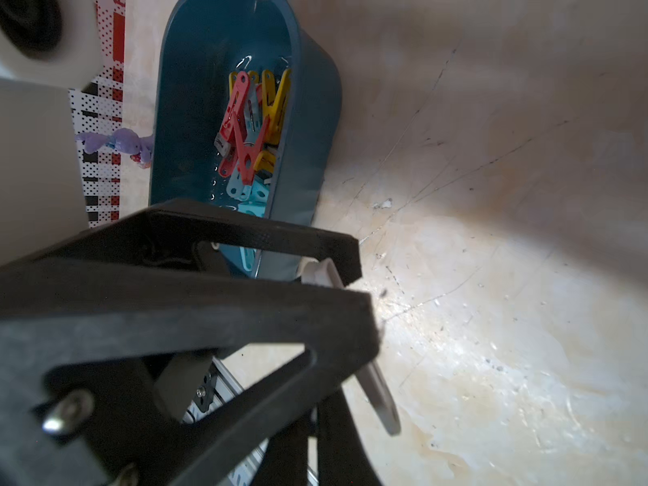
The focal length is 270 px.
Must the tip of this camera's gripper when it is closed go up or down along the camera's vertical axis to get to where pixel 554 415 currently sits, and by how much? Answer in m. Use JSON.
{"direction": "down", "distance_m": 0.035}

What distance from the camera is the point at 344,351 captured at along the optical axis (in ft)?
0.218

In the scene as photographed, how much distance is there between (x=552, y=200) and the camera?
0.466 feet

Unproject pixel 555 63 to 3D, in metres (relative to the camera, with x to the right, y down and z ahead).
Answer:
(0.110, -0.080, 0.136)

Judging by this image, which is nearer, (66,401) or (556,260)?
(66,401)

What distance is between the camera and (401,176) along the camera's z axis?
0.602 feet

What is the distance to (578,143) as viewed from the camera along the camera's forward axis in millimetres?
134

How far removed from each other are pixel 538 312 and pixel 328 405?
13.4 cm

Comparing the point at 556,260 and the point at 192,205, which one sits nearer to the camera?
the point at 192,205

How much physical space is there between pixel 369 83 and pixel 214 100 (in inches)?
6.37

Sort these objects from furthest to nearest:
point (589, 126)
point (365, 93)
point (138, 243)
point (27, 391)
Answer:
point (365, 93) > point (589, 126) > point (138, 243) > point (27, 391)

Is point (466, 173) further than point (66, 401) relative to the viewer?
Yes

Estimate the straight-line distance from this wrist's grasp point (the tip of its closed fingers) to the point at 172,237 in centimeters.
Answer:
7.8

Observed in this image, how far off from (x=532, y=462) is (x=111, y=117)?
68.0cm

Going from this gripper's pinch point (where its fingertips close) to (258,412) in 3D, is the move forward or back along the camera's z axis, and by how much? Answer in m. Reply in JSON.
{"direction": "back", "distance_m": 0.030}

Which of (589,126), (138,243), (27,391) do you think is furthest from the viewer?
(589,126)

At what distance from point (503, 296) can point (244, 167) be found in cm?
19.4

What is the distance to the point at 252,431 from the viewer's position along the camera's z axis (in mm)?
65

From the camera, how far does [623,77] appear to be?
0.124 metres

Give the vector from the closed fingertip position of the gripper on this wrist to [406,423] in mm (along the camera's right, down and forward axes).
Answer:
(59, 71, 105)

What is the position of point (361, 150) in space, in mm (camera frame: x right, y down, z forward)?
(27, -63, 197)

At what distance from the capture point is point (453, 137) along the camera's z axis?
0.536ft

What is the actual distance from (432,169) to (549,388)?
12.7 centimetres

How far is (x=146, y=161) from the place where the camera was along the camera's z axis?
0.361 m

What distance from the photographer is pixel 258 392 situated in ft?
0.223

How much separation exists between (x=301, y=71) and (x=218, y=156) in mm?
176

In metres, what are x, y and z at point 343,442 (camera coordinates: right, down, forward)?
(0.004, 0.044, 0.065)
